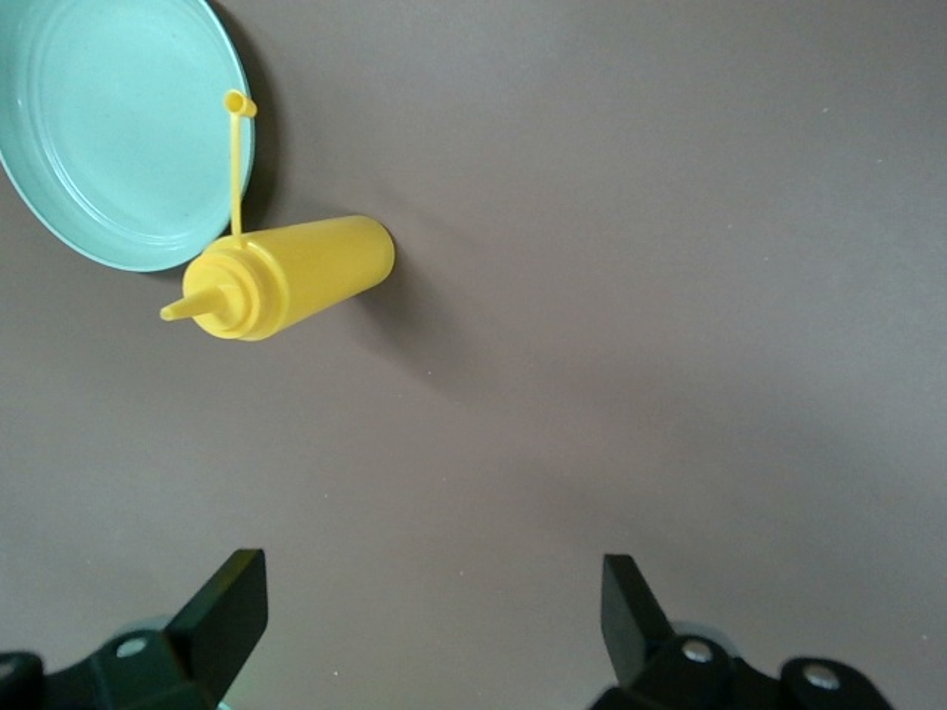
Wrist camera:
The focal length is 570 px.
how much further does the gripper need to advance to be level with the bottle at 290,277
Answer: 10.3cm
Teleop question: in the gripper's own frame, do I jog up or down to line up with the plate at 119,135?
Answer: up
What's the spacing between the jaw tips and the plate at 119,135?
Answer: 38.9cm
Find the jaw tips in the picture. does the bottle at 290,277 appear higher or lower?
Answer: higher
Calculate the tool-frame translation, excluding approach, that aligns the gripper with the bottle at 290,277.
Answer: left 7.2cm / up 8.5cm
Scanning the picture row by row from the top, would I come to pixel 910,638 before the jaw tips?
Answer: no
